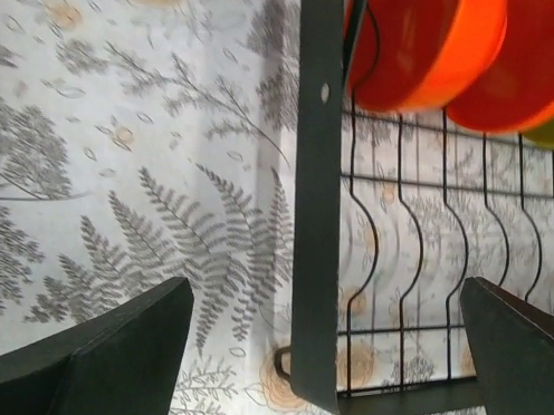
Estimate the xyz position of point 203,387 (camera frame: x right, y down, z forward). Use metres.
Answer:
(-0.038, 0.095, 0.256)

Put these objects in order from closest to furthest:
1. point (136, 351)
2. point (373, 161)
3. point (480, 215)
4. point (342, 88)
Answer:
point (136, 351)
point (342, 88)
point (373, 161)
point (480, 215)

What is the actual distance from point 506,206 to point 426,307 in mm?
108

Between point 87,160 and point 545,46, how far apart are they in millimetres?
255

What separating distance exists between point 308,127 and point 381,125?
0.087 meters

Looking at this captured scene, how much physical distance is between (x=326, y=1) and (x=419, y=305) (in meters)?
0.195

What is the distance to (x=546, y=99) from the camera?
25.4 cm

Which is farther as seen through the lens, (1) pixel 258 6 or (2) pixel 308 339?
(1) pixel 258 6

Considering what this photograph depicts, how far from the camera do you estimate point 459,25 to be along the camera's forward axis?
208mm

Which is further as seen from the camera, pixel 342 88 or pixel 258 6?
pixel 258 6

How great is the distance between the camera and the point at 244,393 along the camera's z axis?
0.864 feet

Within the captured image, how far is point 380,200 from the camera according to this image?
0.310 meters

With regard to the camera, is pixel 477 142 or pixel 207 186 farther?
pixel 477 142

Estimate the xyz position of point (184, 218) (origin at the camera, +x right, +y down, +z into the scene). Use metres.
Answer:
(-0.048, 0.006, 0.264)

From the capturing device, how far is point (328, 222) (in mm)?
225

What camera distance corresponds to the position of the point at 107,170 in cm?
25.4

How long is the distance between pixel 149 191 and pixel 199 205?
1.05 inches

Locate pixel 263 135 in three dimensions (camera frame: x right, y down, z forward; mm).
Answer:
(-7, -42, 286)

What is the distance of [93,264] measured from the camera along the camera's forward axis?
0.246 metres

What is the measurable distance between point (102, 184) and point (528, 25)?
253 millimetres

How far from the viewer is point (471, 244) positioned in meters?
0.334

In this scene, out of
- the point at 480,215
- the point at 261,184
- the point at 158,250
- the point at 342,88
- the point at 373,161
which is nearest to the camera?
the point at 342,88

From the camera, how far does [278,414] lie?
26.9 centimetres
